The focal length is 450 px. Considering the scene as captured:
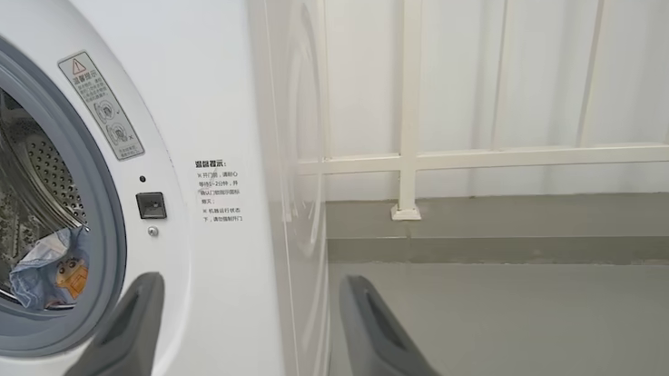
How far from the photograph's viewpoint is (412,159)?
1.116 m

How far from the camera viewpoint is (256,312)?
1.097 feet

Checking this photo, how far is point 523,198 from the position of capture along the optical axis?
1.286 meters

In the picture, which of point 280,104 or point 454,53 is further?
point 454,53

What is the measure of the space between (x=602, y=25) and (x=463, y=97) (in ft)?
0.909

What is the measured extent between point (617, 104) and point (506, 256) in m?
0.397

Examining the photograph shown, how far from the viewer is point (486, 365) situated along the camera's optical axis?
0.811 m

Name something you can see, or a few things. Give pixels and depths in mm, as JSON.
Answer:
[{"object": "white railing", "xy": [411, 69], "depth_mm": 1033}]

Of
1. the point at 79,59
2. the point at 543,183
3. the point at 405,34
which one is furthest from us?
the point at 543,183

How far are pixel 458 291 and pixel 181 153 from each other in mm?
865

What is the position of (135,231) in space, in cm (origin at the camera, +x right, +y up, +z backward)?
(-15.7, -3.4, -33.5)

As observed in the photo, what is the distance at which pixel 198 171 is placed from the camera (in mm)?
295

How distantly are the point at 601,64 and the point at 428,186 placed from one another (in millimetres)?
446

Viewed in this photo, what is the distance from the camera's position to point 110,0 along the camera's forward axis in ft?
0.842

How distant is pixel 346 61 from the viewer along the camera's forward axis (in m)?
1.075

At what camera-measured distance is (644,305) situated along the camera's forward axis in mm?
970

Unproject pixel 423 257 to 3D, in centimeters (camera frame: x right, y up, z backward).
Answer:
(21.0, -17.0, -114.3)

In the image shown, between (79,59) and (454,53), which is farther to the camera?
(454,53)
